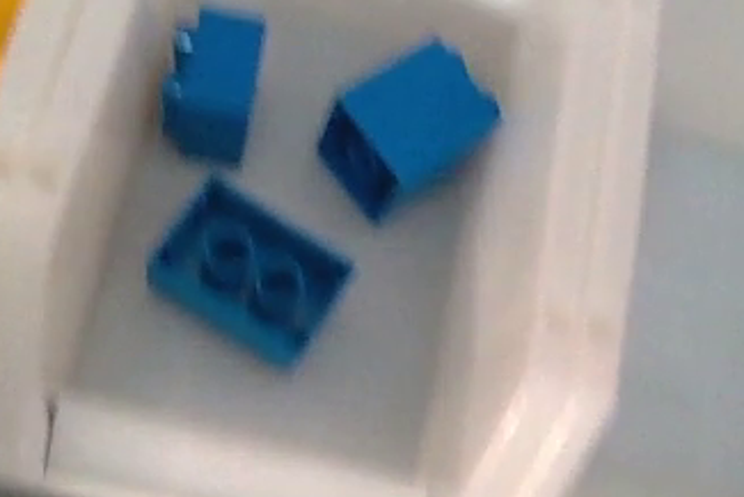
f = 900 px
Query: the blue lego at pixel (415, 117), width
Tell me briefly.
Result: 5 cm
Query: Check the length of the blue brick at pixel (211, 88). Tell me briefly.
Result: Approximately 4 cm.
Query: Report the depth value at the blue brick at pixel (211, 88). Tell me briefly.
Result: 24 cm from the camera.
